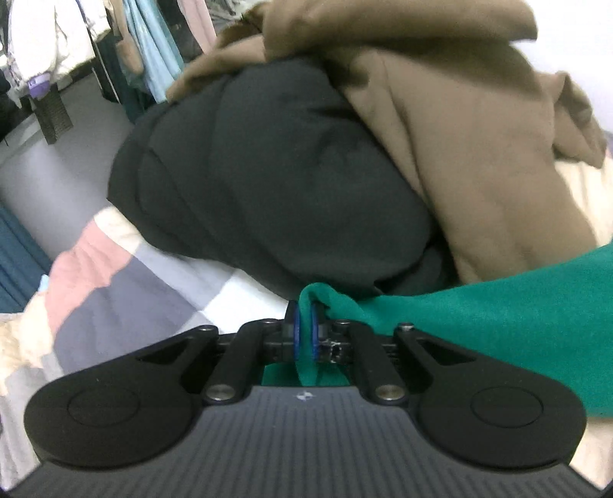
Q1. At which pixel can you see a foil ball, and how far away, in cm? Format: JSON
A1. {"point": null, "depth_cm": null}

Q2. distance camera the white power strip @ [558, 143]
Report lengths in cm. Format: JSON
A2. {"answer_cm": null}

Q3. depth of pixel [263, 167]
Report lengths in cm. Format: JSON
A3. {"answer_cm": 20.6}

Q4. Depth comparison between the dark garment @ [267, 172] and pixel [464, 369]: which is farther? Format: JSON
A4. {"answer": "dark garment @ [267, 172]"}

Q5. Please report the distance between the lens and the tan garment @ [459, 134]. Report lengths in cm. Format: JSON
A5. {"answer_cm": 17.6}

